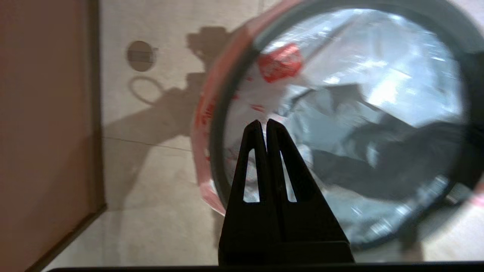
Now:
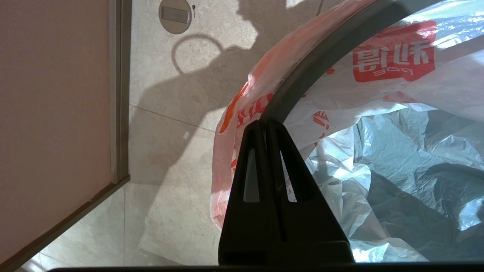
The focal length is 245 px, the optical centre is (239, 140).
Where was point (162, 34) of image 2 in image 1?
[130, 73]
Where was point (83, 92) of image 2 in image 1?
[64, 127]
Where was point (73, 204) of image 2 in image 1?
[56, 235]
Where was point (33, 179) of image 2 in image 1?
[22, 209]
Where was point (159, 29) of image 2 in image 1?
[127, 69]
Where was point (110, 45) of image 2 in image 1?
[85, 86]
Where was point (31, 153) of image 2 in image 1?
[22, 184]
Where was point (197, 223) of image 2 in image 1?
[178, 239]
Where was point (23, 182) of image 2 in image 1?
[14, 212]
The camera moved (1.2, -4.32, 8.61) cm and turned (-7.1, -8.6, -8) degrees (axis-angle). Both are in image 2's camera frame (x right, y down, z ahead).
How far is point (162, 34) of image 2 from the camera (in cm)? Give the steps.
Same point in image 1: (130, 73)
Lens distortion: small
With the camera's turn undone = (130, 73) rotated by (7.1, 8.6, 8) degrees = (180, 31)
Shift in x = 180 - 162 = 18 px
Pixels from centre = 180 - 239 = -59 px
Depth = (focal length · move right - pixels from centre · move ahead) / shift = (245 · 1.2 - (-59) · 8.61) / 18 = (294 - (-507.99)) / 18 = 801.99 / 18 = 44.6 cm
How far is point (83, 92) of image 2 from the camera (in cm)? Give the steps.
Same point in image 1: (64, 127)
Lens distortion: small
With the camera's turn undone = (64, 127) rotated by (7.1, 8.6, 8) degrees = (117, 78)
Shift in x = 117 - 83 = 34 px
Pixels from centre = 117 - 239 = -122 px
Depth = (focal length · move right - pixels from centre · move ahead) / shift = (245 · 1.2 - (-122) · 8.61) / 34 = (294 - (-1050.42)) / 34 = 1344.42 / 34 = 39.5 cm
